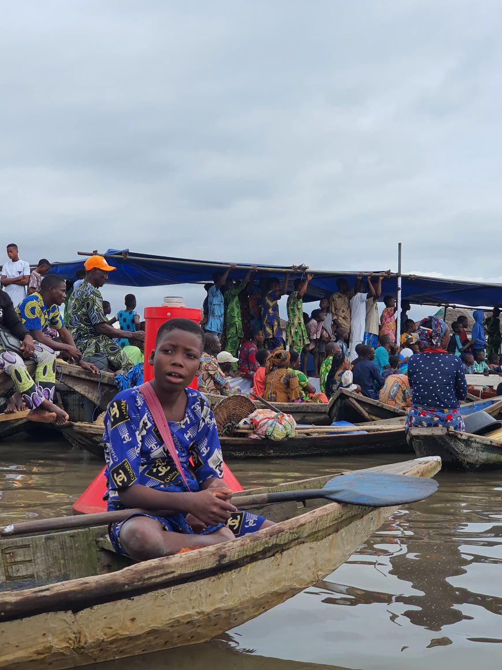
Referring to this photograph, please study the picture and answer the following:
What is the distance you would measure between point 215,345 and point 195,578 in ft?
21.3

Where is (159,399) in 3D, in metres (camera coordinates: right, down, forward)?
(-0.37, 0.26, 2.86)

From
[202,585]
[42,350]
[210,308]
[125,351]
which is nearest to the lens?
[202,585]

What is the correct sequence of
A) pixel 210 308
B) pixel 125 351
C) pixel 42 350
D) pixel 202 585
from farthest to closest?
pixel 210 308, pixel 125 351, pixel 42 350, pixel 202 585

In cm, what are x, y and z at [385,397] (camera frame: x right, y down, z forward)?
(188, 88, 976)

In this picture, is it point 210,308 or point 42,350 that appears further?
point 210,308

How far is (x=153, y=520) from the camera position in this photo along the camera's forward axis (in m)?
2.74

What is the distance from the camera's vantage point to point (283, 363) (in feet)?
30.2

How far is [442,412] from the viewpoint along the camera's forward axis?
22.6 ft

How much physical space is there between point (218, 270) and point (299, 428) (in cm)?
421

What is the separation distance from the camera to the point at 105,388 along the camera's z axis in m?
7.85

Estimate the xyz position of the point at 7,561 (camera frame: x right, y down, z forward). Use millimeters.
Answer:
(-1002, 934, 2888)

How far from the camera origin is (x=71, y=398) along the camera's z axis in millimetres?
8117

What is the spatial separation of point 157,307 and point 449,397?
10.9 ft

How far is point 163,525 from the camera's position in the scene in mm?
2801

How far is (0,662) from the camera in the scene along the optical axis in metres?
2.28

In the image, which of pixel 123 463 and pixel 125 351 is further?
pixel 125 351

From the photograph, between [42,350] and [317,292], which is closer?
[42,350]

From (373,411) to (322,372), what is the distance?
7.27 ft

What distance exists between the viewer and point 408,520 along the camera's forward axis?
15.9 feet

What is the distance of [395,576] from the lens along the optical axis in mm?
3626

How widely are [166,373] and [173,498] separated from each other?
49 centimetres

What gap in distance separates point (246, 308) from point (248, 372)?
1.19 meters
